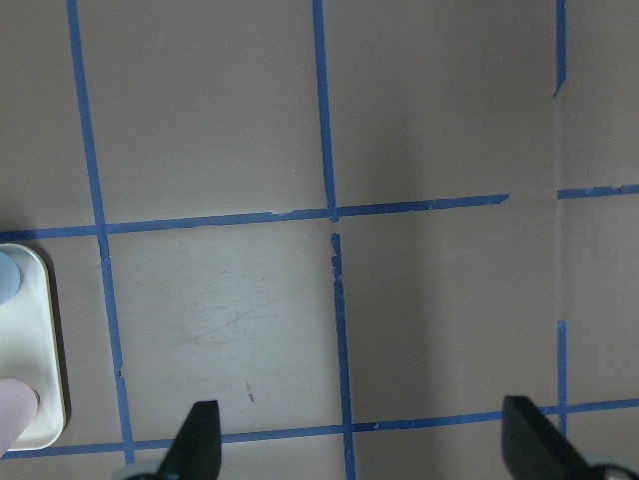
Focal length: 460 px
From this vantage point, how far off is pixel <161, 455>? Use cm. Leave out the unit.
51.1
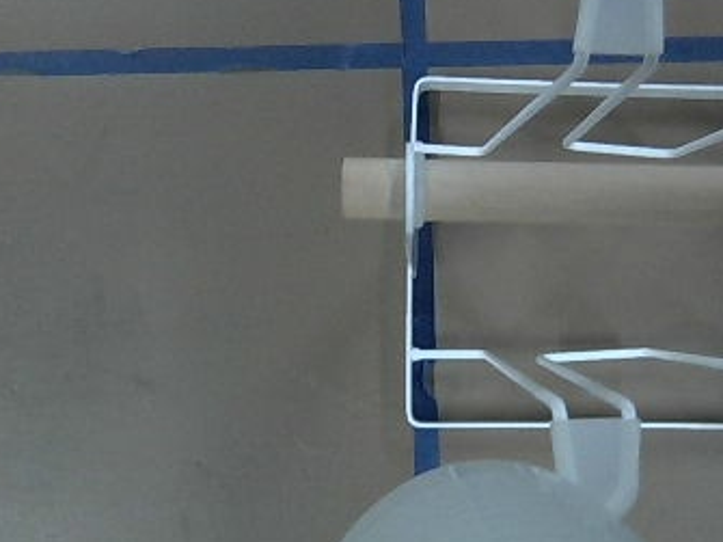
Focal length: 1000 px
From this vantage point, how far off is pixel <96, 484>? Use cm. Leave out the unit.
39.2
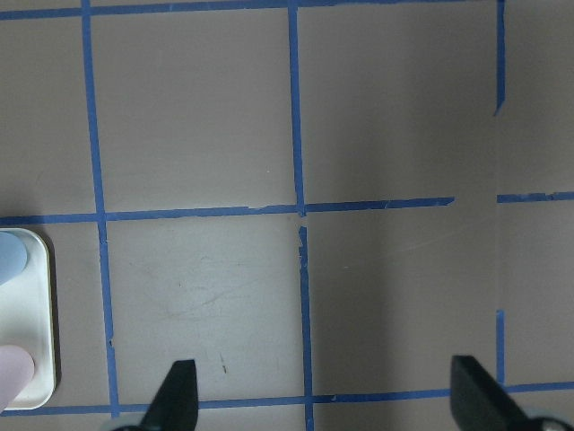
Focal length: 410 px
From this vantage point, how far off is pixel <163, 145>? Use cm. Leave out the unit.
49.2
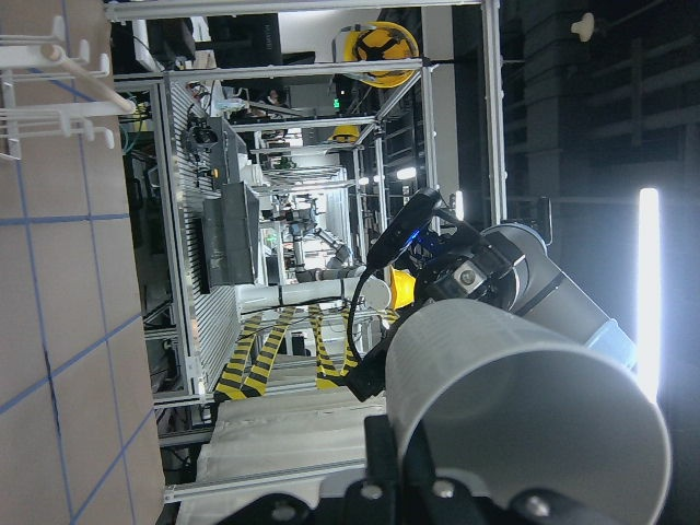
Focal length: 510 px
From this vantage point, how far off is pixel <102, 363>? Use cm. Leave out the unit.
100.5
